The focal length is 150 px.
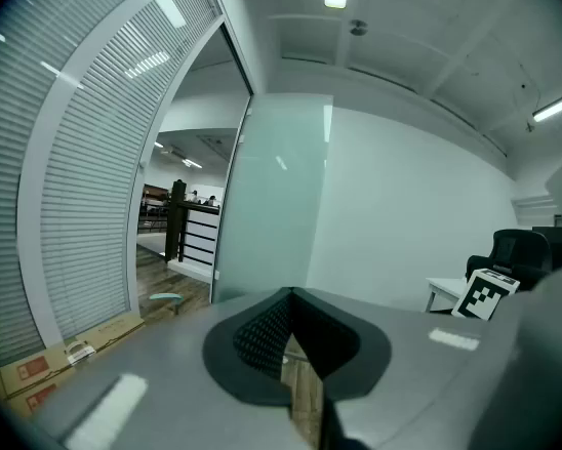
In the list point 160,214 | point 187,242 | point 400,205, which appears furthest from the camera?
point 160,214

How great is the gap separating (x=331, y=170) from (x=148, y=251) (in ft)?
10.666

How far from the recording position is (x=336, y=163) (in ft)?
5.023

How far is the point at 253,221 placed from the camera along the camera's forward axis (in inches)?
55.16

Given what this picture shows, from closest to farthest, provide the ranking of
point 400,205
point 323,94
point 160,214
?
point 323,94, point 400,205, point 160,214

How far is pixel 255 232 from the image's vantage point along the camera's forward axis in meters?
1.396

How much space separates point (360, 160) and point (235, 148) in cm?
136.6

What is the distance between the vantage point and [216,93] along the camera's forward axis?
1984mm

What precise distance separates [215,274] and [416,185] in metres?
2.433

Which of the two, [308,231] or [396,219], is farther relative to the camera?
[396,219]

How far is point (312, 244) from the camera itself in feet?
4.216

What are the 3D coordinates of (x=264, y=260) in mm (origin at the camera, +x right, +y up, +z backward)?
(-153, -324, -1376)

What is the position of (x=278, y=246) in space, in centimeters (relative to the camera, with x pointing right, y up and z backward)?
(-2.3, -19.0, -134.8)

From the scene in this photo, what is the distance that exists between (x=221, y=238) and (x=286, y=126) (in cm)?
128.6

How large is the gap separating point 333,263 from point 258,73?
88.88 inches

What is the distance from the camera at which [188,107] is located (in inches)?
82.92

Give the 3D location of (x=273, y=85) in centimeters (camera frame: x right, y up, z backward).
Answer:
(-12.7, 184.3, -158.5)

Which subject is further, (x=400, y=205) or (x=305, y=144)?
(x=400, y=205)

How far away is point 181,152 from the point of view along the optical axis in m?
3.605

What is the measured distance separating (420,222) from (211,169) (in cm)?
411.4

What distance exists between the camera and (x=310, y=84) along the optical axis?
151.5 cm

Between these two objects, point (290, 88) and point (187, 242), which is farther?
point (187, 242)

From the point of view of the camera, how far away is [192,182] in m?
3.564
